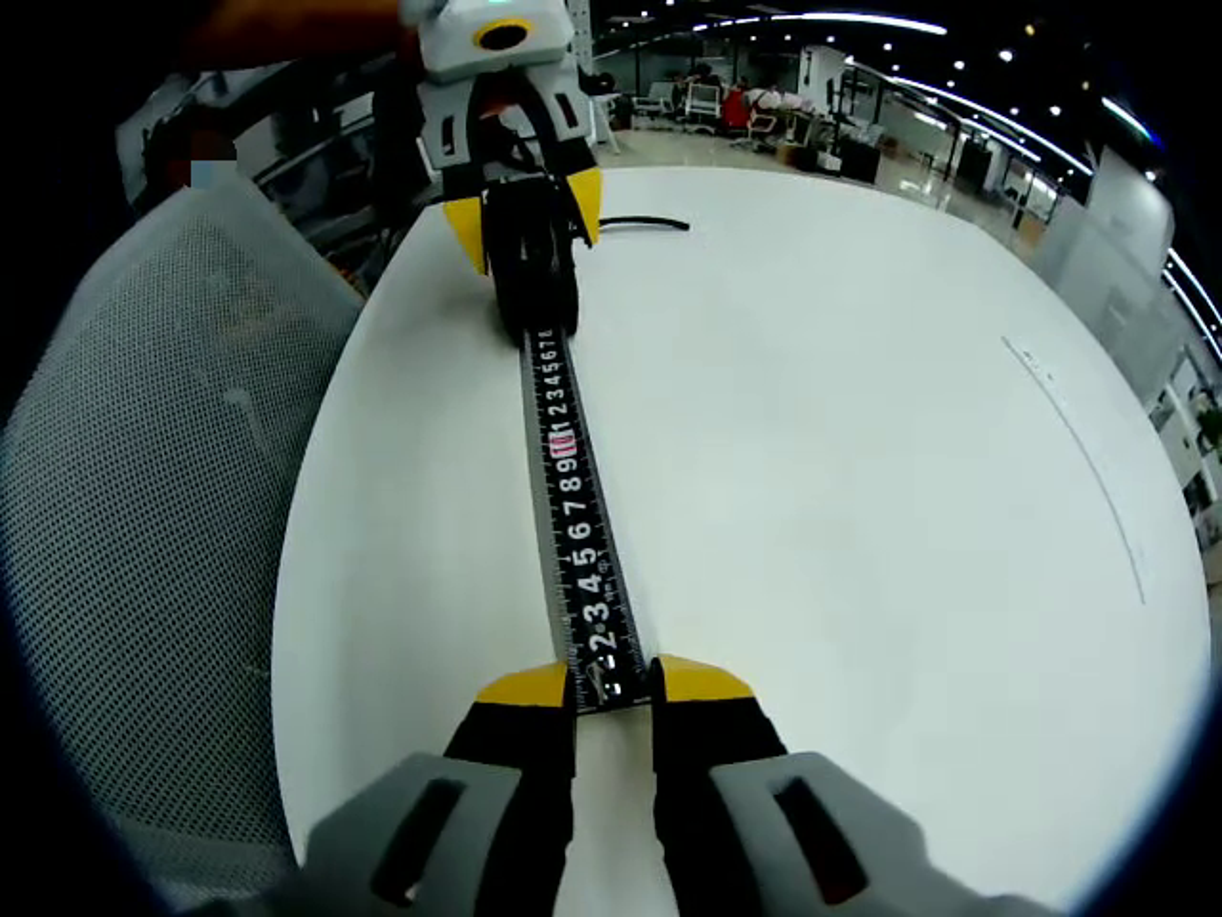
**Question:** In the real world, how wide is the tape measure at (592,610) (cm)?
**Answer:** Around 2.6 cm across.

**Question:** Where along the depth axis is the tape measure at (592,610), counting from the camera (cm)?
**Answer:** Approximately 12.4 cm.

